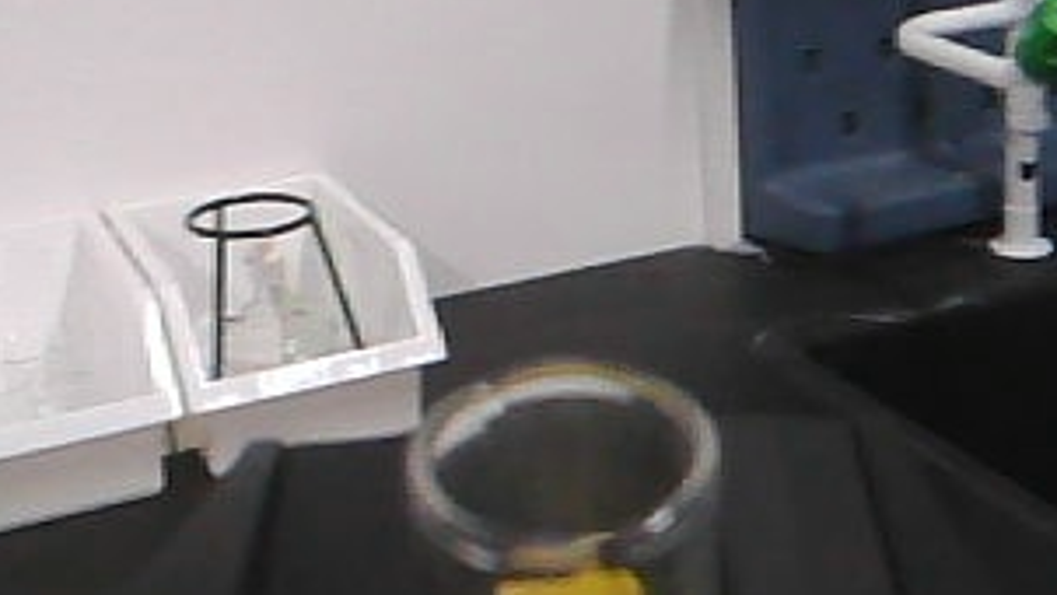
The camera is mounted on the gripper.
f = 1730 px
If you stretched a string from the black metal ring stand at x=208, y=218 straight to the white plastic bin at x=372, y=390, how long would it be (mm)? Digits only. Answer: 193
